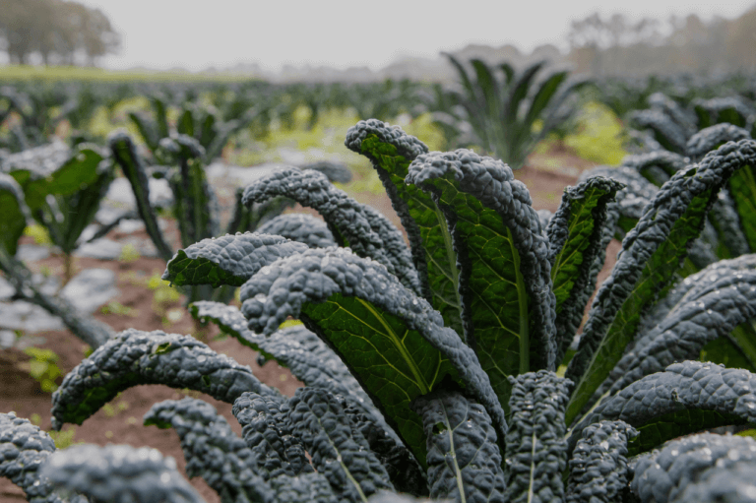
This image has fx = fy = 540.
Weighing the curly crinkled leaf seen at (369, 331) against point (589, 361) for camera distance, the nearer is the curly crinkled leaf seen at (369, 331).
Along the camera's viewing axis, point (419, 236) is fifty-four centimetres out.
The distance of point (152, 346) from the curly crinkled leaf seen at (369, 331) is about twenty centimetres.
